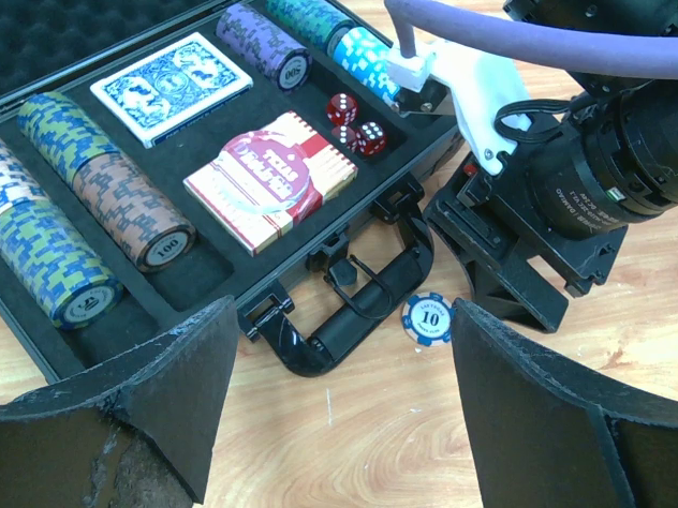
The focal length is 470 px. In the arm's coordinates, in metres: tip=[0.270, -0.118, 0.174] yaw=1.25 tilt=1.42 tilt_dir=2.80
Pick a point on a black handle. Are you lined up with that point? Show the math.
Black handle: pixel (310, 355)
Going straight down, the gripper lands at: (320, 411)
Gap right in the picture ≈ -0.008 m
Gap up in the picture ≈ 0.027 m
Picture right, in the arm's axes = (cos(yaw), sin(yaw)) = (cos(1.25), sin(1.25)) = (0.315, 0.949)
Picture up, in the arm's axes = (-sin(yaw), cos(yaw)) = (-0.949, 0.315)
Move = gap right × picture right + gap up × picture up = -0.008 × (0.315, 0.949) + 0.027 × (-0.949, 0.315) = (-0.028, 0.001) m
Target = tip + move = (0.270, -0.118) + (-0.028, 0.001) = (0.242, -0.117) m
Length of the move = √((-0.028)² + 0.001²) = 0.028 m
Lined up (within 0.02 m)? 0.028 ≥ 0.02, so no
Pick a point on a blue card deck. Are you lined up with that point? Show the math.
Blue card deck: pixel (171, 87)
Going straight down, the gripper lands at: (320, 411)
Gap right in the picture ≈ -0.113 m
Gap up in the picture ≈ 0.201 m
Picture right, in the arm's axes = (cos(yaw), sin(yaw)) = (cos(1.25), sin(1.25)) = (0.315, 0.949)
Picture up, in the arm's axes = (-sin(yaw), cos(yaw)) = (-0.949, 0.315)
Move = gap right × picture right + gap up × picture up = -0.113 × (0.315, 0.949) + 0.201 × (-0.949, 0.315) = (-0.226, -0.044) m
Target = tip + move = (0.270, -0.118) + (-0.226, -0.044) = (0.044, -0.162) m
Length of the move = √((-0.226)² + (-0.044)²) = 0.230 m
Lined up (within 0.02 m)? 0.230 ≥ 0.02, so no
